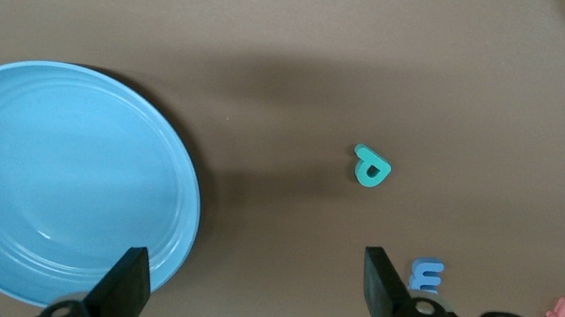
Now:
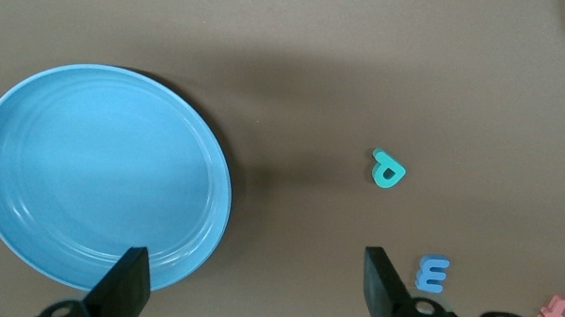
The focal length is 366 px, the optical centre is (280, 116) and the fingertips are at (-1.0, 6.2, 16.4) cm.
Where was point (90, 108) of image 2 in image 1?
[47, 109]
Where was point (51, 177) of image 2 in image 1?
[7, 183]
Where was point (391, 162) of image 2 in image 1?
[375, 158]
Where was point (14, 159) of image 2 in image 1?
out of view
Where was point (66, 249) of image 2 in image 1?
[22, 261]
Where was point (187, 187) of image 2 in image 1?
[154, 194]
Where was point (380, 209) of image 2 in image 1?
[365, 209]
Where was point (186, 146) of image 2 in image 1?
[152, 149]
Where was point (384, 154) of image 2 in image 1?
[367, 149]
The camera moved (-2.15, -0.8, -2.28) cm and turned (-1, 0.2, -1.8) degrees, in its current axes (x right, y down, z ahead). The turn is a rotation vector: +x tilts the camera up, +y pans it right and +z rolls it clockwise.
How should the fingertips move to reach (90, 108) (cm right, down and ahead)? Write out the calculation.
In image 1: (47, 109)
Lens distortion: small
With the camera's turn undone = (47, 109) rotated by (1, -0.2, 1.8) degrees = (45, 95)
Shift in x = 45 - 90 = -45 px
Pixels from centre = 45 - 280 = -235 px
Depth = (focal length · move right - pixels from centre · move ahead) / shift = (366 · (-2.15) - (-235) · (-2.28)) / (-45) = (-786.9 - 535.8) / (-45) = -1322.7 / (-45) = 29.4 cm
Right of the camera = (x - centre x) · depth / focal length = (90 - 280) · 29.4 / 366 = -15.3 cm
Down from the camera = (y - centre y) · depth / focal length = (108 - 116) · 29.4 / 366 = -0.6 cm
From the fingertips = (right, down, depth) - fingertips = (-15.3, -0.6, 29.4) - (-1.0, 6.2, 16.4) = (-14.3, -6.8, 13.0) cm
Between the fingers? no
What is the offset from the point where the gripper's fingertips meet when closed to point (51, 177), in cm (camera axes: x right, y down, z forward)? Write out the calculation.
In image 1: (7, 183)
Lens distortion: small
With the camera's turn undone = (7, 183) rotated by (1, -0.2, 1.8) degrees = (4, 168)
Shift in x = 4 - 51 = -47 px
Pixels from centre = 4 - 280 = -276 px
Depth = (focal length · move right - pixels from centre · move ahead) / shift = (366 · (-2.15) - (-276) · (-2.28)) / (-47) = (-786.9 - 629.28) / (-47) = -1416.18 / (-47) = 30.1 cm
Right of the camera ≈ -19.0 cm
Down from the camera ≈ 5.0 cm
From the fingertips = (right, down, depth) - fingertips = (-19.0, 5.0, 30.1) - (-1.0, 6.2, 16.4) = (-18.0, -1.2, 13.7) cm
Between the fingers? no
